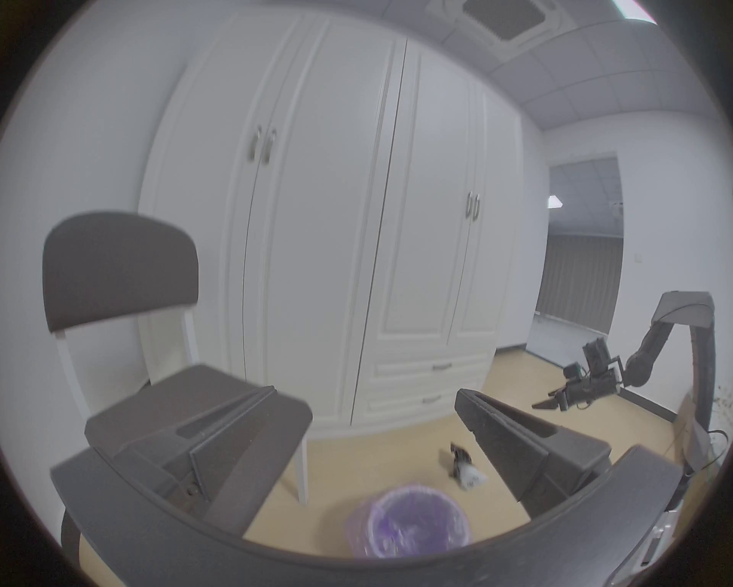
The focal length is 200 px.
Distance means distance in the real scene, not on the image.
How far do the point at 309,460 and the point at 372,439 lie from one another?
296 mm

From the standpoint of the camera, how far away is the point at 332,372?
67.3cm

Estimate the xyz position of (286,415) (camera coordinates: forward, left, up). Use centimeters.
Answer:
(34.4, 15.9, -24.5)

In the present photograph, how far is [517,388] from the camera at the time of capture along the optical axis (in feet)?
4.095

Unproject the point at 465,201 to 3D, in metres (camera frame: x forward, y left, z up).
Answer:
(0.711, -0.405, 0.375)

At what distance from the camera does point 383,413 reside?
2.594ft

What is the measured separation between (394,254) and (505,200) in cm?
68.5

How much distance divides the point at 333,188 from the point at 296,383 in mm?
655

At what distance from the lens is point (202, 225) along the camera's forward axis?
448mm

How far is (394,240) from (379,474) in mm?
869

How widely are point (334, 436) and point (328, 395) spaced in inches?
9.69

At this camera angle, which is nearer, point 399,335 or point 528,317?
point 399,335

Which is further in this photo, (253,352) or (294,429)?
(253,352)

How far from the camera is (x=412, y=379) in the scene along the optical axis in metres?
0.801

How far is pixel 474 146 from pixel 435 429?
4.443ft

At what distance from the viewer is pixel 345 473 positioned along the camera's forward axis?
1.899 feet

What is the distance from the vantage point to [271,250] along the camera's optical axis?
53.2cm

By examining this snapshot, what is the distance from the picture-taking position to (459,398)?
0.088m

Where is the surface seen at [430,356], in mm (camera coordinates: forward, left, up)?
(806, -277, -267)

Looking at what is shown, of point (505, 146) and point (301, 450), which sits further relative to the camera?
point (505, 146)

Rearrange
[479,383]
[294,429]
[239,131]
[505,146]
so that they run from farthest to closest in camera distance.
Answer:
[479,383] > [505,146] > [239,131] > [294,429]

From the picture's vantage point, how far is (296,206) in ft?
1.732

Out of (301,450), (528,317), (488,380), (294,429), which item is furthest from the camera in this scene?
(528,317)
